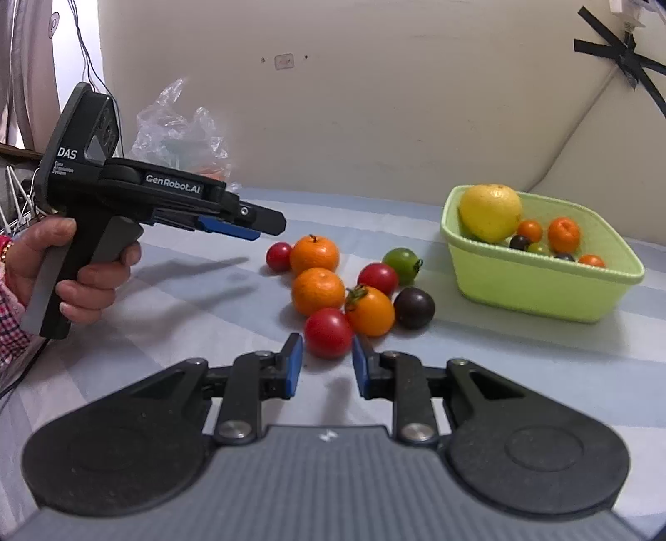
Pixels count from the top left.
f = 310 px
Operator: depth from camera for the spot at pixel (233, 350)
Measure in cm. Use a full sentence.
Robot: Looking through the camera, the spot at pixel (233, 350) is about 19.6 cm away.
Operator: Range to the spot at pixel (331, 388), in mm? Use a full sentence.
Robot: In this image, the depth of the spot at pixel (331, 388) is roughly 164 mm.
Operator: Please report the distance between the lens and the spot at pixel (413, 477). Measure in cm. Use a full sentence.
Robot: Seen from the camera, the spot at pixel (413, 477) lies at a depth of 4.2 cm.
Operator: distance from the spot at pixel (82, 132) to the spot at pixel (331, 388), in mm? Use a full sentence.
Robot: distance from the spot at pixel (82, 132) to the spot at pixel (331, 388) is roughly 223 mm
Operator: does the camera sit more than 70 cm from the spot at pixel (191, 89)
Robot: Nope.
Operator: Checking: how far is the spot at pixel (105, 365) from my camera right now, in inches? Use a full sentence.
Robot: The spot at pixel (105, 365) sits 7.2 in from the camera.
